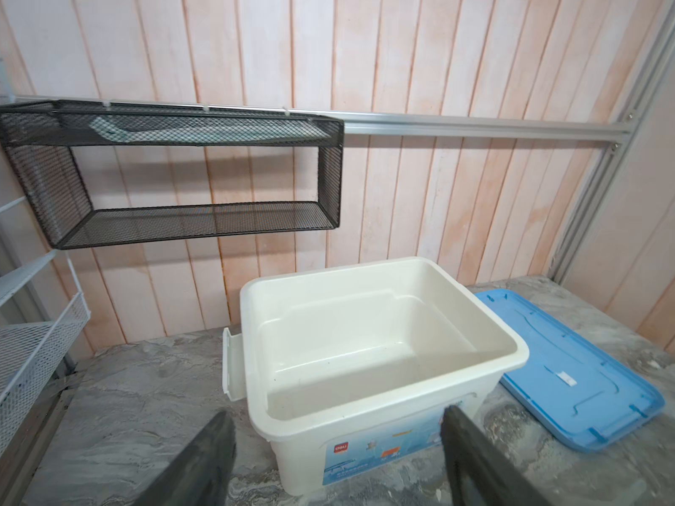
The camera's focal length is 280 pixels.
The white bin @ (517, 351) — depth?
Approx. 33.1 cm
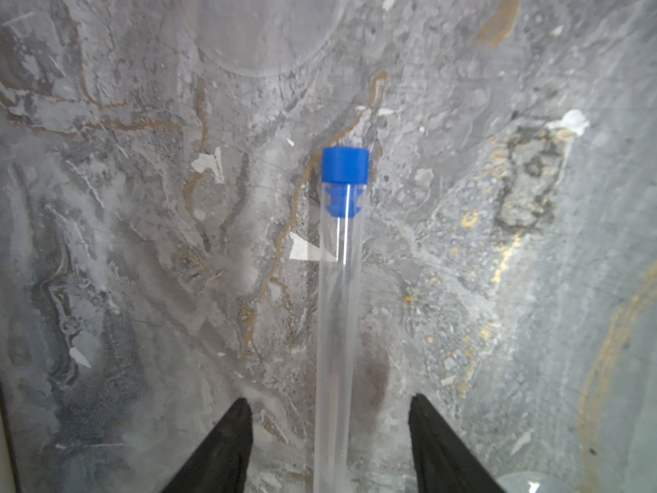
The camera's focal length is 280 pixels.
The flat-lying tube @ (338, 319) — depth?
Approx. 11.1 cm
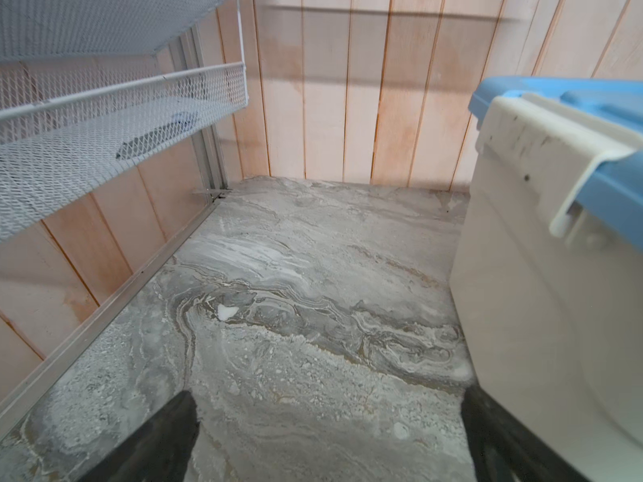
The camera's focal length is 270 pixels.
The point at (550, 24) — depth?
Approx. 34.6 cm
